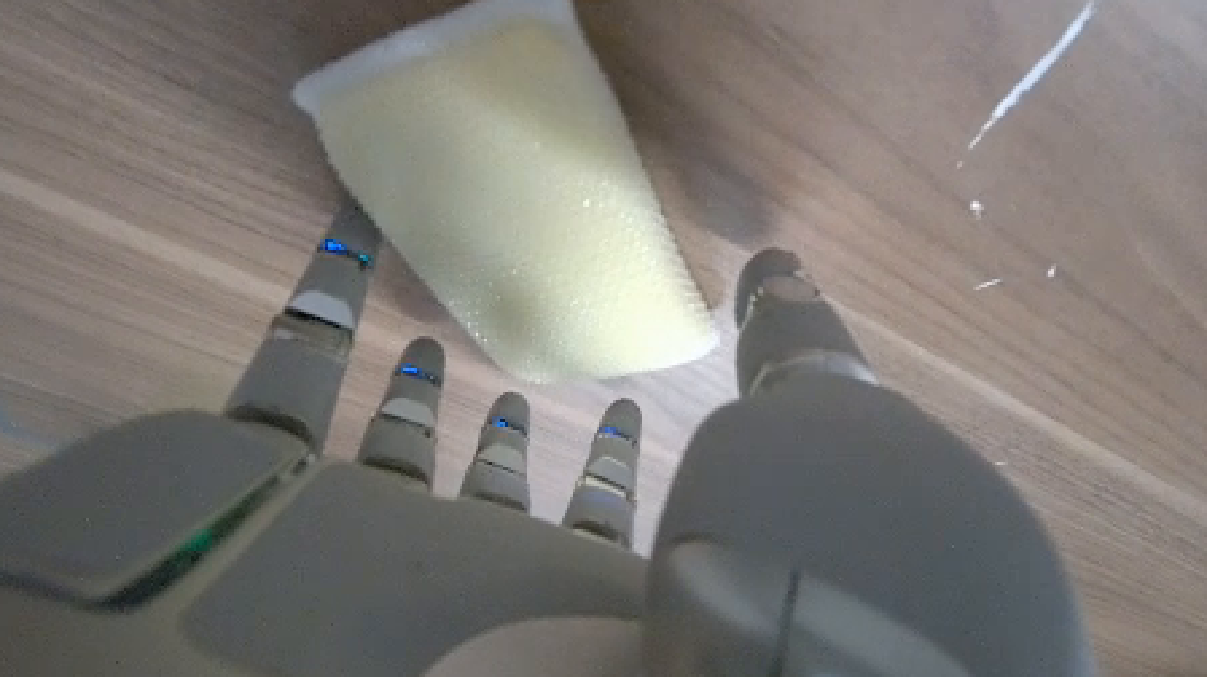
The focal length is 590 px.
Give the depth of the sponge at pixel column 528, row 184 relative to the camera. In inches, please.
Around 5.6 inches.
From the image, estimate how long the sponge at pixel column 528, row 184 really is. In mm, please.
101 millimetres end to end.
